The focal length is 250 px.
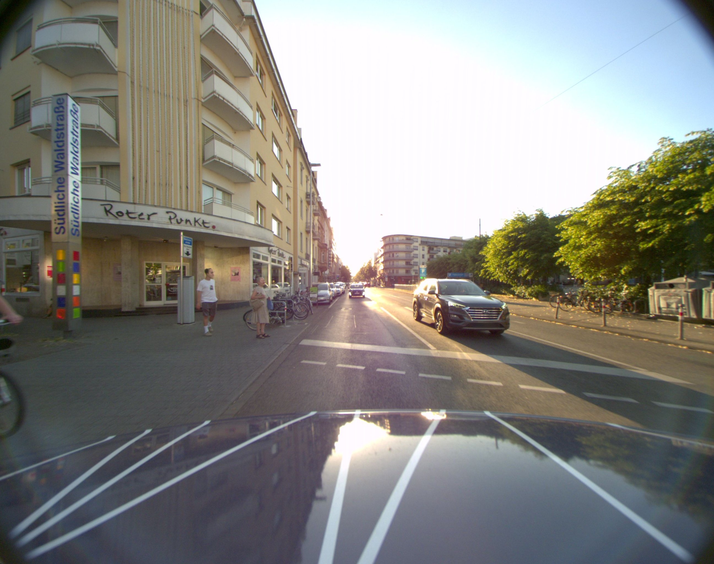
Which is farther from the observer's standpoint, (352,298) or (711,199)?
(352,298)

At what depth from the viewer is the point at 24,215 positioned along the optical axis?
8.52m

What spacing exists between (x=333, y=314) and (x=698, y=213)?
14.8 m

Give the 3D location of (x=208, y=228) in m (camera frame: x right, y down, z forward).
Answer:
(-6.50, -2.42, 10.85)

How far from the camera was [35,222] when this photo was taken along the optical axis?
8.41 m

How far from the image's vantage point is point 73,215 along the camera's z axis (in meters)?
6.59

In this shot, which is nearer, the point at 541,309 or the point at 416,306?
the point at 416,306

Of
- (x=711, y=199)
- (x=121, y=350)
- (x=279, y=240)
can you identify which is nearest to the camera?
(x=121, y=350)

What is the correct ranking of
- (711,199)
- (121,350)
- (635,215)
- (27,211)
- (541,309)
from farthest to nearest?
(541,309) → (635,215) → (27,211) → (711,199) → (121,350)

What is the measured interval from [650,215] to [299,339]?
14730 millimetres

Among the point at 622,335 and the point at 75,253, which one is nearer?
the point at 75,253

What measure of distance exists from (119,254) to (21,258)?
5882 mm

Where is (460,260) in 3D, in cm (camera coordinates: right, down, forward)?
(1887, -438, 4618)

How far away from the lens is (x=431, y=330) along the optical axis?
7.87 meters

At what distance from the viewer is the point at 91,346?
20.4 feet

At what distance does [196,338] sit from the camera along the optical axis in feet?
23.4

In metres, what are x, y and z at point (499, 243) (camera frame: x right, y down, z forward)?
(13.81, -4.05, 24.49)

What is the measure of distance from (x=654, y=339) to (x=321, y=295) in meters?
15.1

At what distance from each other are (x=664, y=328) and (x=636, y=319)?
7.40ft

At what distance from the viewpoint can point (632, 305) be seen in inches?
451

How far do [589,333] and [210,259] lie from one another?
17708 millimetres

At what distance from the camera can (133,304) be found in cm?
1121

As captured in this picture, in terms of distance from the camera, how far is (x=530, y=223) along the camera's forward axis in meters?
21.8
